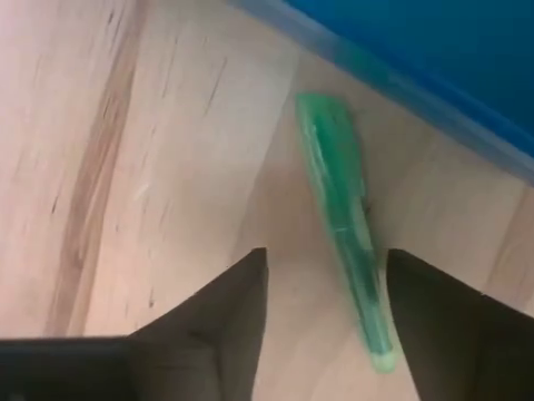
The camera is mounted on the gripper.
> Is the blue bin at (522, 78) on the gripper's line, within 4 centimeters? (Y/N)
N
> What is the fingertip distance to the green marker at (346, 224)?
0.5 inches
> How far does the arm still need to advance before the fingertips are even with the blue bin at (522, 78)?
0.5 inches
